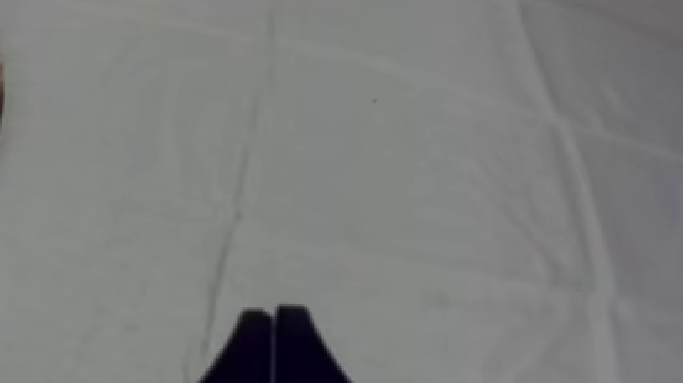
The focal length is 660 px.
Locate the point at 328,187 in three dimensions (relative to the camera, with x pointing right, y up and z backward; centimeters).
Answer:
(-0.8, 0.2, -37.4)

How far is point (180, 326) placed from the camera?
287 millimetres

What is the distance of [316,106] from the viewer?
1.378 ft

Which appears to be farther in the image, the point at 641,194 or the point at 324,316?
the point at 641,194

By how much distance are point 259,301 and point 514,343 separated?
137 mm

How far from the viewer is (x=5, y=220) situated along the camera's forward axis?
29.9cm

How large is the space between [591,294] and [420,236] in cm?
11.5

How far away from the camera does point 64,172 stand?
0.330 metres

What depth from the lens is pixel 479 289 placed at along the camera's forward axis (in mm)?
353

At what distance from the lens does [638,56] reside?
0.608 m

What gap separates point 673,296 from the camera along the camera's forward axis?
39.2cm

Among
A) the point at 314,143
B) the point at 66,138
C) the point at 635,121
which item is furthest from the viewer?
the point at 635,121

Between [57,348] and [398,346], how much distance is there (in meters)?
0.161

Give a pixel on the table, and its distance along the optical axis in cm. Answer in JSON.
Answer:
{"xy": [420, 148], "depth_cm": 42.0}

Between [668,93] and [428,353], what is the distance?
418 millimetres

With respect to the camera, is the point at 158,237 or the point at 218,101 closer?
the point at 158,237

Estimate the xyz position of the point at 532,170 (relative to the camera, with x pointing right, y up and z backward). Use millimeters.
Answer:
(132, 14, -436)

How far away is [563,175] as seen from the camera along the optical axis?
1.448ft
